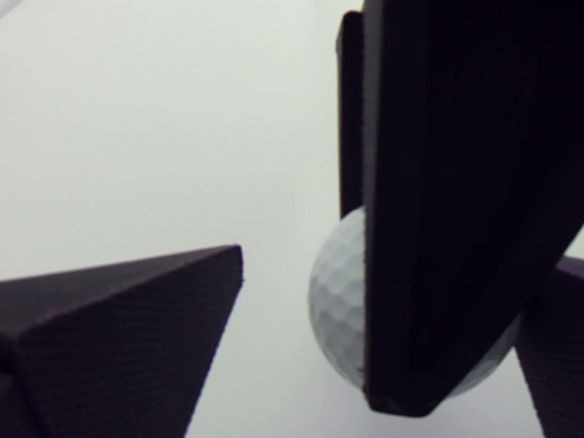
Does the gap between the lens and the surface at (498, 406) exceed 30 cm? Write 1 for yes and 0 for no.
0
Work out how much farther the surface at (407, 424) lies from the camera than the surface at (424, 372) does. In cm, please.
12.5 cm
The surface at (424, 372) is how far from the surface at (498, 406) in cm?
15.2 cm
How far is the surface at (327, 220) from me, looking through this camera in cm?
26.8 cm
Can you tell if the surface at (399, 22) is more than 9 cm away from the camera? Write 1 for yes and 0 for no.
0
What's the camera depth reading for the surface at (264, 375) in cm?
22.0 cm
